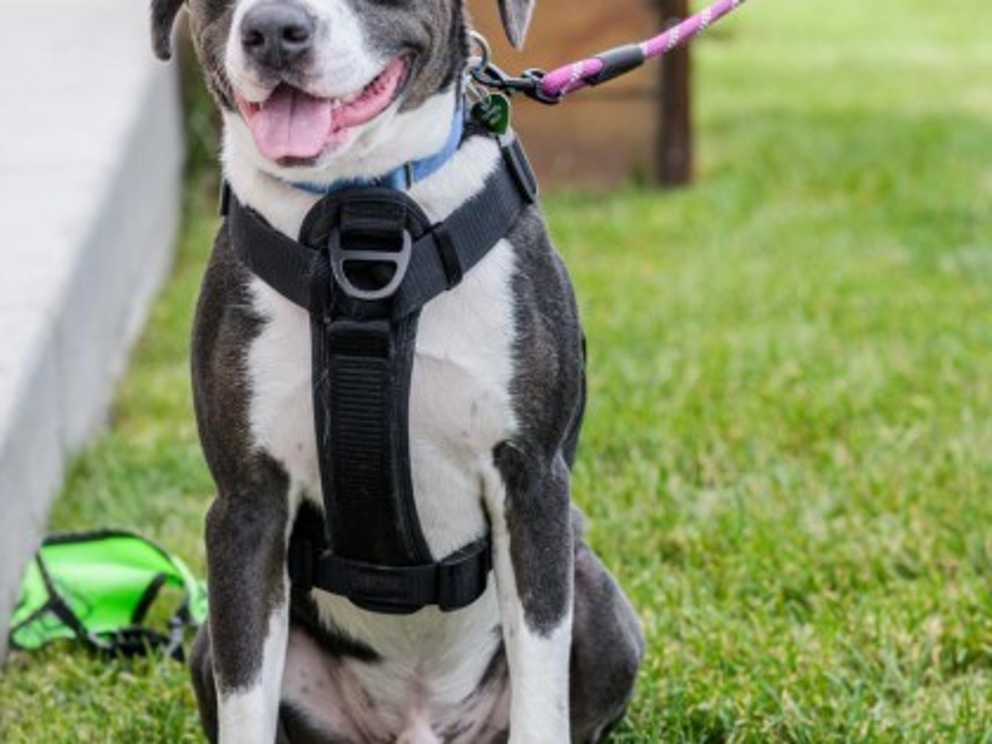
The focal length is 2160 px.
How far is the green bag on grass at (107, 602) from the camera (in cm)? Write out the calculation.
Edges: (20, 590), (206, 599)
Physical size ≈ 32.5 cm
Size in pixels = √((206 - 20)² + (599 - 590)²) = 186 px
Depth = focal length · physical size / size in pixels = 2160 · 32.5 / 186 = 377.4 cm
